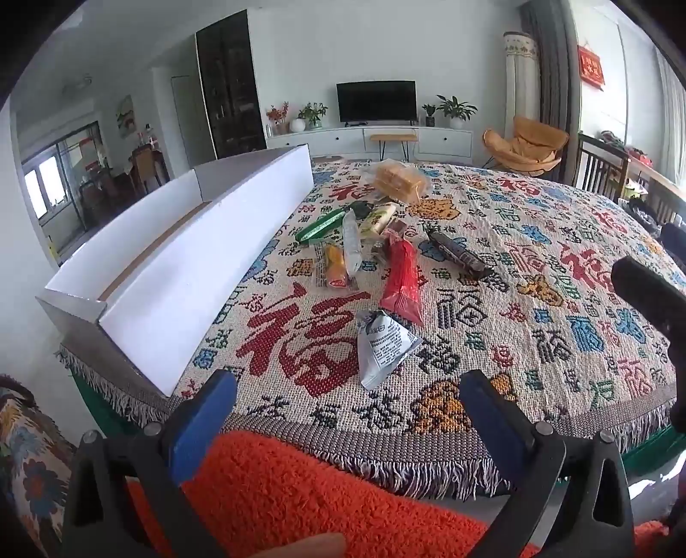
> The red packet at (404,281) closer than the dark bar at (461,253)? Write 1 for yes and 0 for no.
1
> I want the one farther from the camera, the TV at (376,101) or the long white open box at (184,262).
The TV.
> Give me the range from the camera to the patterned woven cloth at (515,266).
About 28.8 centimeters.
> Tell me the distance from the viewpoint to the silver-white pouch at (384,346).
About 19.1 centimeters.
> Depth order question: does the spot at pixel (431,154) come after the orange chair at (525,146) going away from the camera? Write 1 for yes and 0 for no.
1
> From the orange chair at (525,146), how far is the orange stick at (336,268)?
About 254.2 centimeters.
